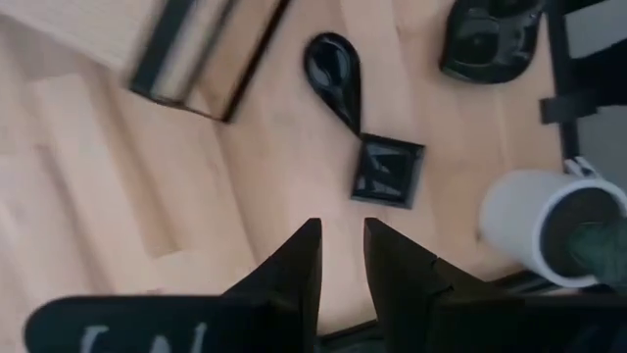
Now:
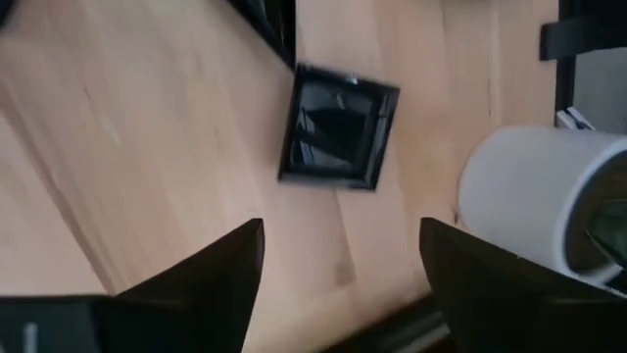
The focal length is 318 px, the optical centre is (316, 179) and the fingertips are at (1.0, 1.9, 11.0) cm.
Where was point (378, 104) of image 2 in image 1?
[413, 155]
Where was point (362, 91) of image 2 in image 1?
[403, 147]
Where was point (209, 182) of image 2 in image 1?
[311, 198]
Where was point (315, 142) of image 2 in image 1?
[374, 178]
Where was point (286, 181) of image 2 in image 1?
[355, 199]
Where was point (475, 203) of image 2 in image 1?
[492, 224]
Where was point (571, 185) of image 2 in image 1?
[538, 211]
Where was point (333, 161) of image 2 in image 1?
[384, 189]
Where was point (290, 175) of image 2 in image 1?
[358, 196]
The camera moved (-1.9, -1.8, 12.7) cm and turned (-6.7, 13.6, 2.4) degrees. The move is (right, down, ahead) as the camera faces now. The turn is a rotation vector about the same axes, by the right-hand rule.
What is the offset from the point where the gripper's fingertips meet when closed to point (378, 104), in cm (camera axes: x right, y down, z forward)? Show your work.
Match in image 1: (413, 155)
Lens distortion: small
Without the rotation = (413, 155) rotated by (6.7, -13.6, -2.4) degrees = (334, 116)
Disparity in x = 334 - 378 = -44 px
Pixels from centre = 334 - 316 = 18 px
Depth = (focal length · move right - pixels from centre · move ahead) / disparity = (318 · (-1.9) - 18 · 12.7) / (-44) = (-604.2 - 228.6) / (-44) = -832.8 / (-44) = 18.9 cm
Right of the camera = (x - centre x) · depth / focal length = (378 - 316) · 18.9 / 318 = 3.7 cm
Down from the camera = (y - centre y) · depth / focal length = (104 - 179) · 18.9 / 318 = -4.5 cm
From the fingertips = (right, down, depth) - fingertips = (3.7, -4.5, 18.9) - (1.0, 1.9, 11.0) = (2.7, -6.4, 7.9) cm
Is that point where the fingertips would close? no
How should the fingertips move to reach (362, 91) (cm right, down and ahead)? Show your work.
Match in image 1: (403, 147)
Lens distortion: small
Without the rotation = (403, 147) rotated by (6.7, -13.6, -2.4) degrees = (324, 108)
Disparity in x = 324 - 362 = -38 px
Pixels from centre = 324 - 316 = 8 px
Depth = (focal length · move right - pixels from centre · move ahead) / disparity = (318 · (-1.9) - 8 · 12.7) / (-38) = (-604.2 - 101.6) / (-38) = -705.8 / (-38) = 18.6 cm
Right of the camera = (x - centre x) · depth / focal length = (362 - 316) · 18.6 / 318 = 2.7 cm
Down from the camera = (y - centre y) · depth / focal length = (91 - 179) · 18.6 / 318 = -5.1 cm
From the fingertips = (right, down, depth) - fingertips = (2.7, -5.1, 18.6) - (1.0, 1.9, 11.0) = (1.7, -7.0, 7.6) cm
Is that point where the fingertips would close? no
